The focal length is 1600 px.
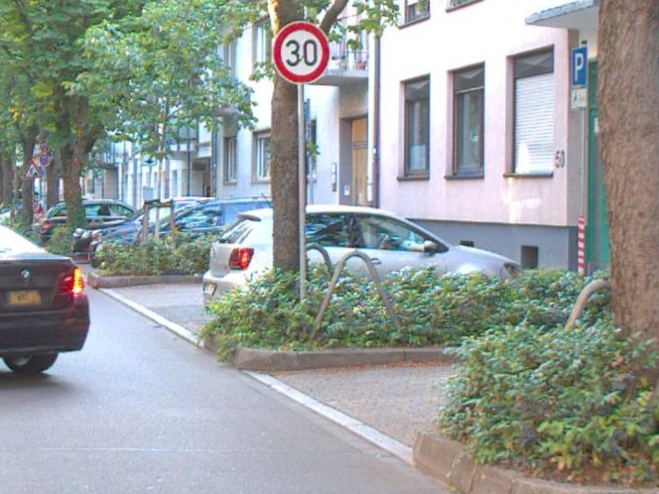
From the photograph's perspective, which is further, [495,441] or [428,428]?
[428,428]

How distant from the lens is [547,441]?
28.6 feet

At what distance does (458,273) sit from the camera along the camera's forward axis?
1761cm

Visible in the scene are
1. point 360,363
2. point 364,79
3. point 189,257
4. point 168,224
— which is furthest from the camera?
point 364,79

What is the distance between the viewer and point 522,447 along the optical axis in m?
8.70

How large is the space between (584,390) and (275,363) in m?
6.94

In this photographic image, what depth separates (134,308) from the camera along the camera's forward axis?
2348 centimetres

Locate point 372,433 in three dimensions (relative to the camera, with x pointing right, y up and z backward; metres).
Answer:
(0.28, -1.21, -11.06)

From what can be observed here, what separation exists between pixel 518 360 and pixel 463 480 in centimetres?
73

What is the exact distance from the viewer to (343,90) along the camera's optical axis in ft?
128

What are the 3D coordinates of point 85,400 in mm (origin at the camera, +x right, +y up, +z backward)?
(-1889, -1137, -12366)

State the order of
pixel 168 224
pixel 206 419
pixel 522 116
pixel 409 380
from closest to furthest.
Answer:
pixel 206 419 < pixel 409 380 < pixel 522 116 < pixel 168 224

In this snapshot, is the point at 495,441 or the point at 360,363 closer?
the point at 495,441

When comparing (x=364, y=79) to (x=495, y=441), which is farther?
(x=364, y=79)

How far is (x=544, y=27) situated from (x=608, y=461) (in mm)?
18170

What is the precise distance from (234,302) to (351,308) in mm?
1206

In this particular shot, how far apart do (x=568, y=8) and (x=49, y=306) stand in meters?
12.1

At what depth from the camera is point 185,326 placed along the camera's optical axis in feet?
64.4

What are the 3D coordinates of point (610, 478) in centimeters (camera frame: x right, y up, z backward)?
(139, -111, -826)

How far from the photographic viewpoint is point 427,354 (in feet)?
50.5

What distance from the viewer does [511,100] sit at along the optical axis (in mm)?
27588

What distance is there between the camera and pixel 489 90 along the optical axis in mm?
28428

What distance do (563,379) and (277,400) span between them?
4.22m
